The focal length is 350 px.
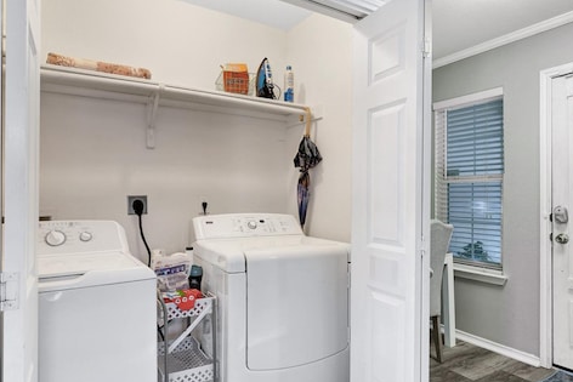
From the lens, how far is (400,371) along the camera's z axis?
143 centimetres

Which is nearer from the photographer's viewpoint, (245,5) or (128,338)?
(128,338)

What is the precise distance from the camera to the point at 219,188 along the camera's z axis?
7.67ft

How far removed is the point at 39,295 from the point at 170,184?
3.65 ft

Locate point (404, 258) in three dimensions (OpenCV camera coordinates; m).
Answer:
(0.46, 0.27, 1.41)

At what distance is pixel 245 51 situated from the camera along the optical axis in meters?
2.49

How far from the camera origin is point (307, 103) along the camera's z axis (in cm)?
244

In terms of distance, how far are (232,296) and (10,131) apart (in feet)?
3.56

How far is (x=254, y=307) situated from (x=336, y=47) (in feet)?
5.28

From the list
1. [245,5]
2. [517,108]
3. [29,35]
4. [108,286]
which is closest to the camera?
[29,35]

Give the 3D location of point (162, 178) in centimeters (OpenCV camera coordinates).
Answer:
(-79, -8, 212)

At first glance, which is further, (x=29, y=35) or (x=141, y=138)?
(x=141, y=138)

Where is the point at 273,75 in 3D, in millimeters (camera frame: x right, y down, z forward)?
(-107, -860, 2614)

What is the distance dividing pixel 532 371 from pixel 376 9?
2621 mm

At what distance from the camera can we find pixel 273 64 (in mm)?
2614

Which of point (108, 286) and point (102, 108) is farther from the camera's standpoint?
point (102, 108)

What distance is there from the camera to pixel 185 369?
157 centimetres

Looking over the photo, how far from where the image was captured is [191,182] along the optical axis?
2.23m

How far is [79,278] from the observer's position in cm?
120

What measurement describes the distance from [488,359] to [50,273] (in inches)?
118

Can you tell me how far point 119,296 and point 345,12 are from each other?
1.55 meters

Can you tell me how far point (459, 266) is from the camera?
314 centimetres

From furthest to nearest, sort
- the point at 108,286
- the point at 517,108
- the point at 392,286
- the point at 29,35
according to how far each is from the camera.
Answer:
1. the point at 517,108
2. the point at 392,286
3. the point at 108,286
4. the point at 29,35
